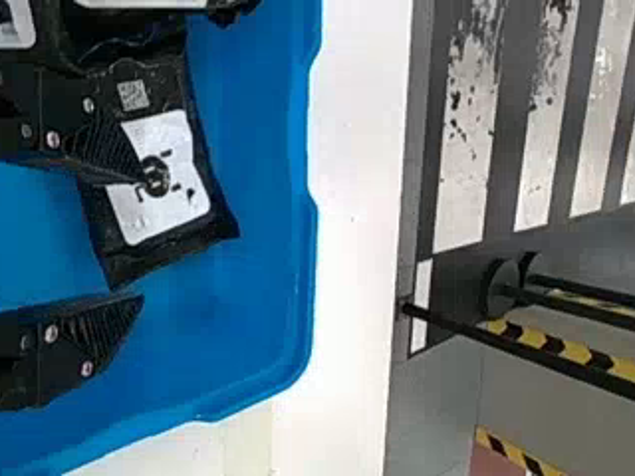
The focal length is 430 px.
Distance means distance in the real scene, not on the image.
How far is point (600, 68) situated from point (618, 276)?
1.891 m

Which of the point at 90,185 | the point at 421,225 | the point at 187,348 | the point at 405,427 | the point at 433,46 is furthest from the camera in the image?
the point at 405,427

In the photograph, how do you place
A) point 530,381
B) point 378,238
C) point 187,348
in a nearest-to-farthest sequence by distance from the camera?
point 187,348, point 378,238, point 530,381

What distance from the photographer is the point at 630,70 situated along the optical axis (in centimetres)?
305.1

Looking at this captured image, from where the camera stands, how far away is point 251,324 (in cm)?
28.9

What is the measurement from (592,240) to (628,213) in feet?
2.357

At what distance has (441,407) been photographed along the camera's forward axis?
219.5 centimetres

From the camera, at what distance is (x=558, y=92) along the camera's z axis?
239.8 cm

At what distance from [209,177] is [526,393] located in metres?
2.412

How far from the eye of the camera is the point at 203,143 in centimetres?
25.2

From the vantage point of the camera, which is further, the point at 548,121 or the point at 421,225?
the point at 548,121

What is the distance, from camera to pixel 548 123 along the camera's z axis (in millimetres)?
2386

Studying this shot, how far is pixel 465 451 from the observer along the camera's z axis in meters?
2.470

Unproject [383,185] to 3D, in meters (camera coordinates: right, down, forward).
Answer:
(0.062, -0.050, 0.413)

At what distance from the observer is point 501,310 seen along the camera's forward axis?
7.725ft

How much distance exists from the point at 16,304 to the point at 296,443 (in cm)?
27.3

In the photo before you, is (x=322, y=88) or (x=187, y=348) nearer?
(x=187, y=348)

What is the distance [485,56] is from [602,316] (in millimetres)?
1229

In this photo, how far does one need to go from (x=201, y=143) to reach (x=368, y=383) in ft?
1.031

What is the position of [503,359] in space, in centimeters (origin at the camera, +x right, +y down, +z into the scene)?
(95.4, 63.4, 231.2)

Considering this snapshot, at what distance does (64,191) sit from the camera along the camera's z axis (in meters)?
0.230

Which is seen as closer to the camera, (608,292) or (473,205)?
(473,205)

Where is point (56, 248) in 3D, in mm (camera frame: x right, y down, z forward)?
(-150, 6, 233)
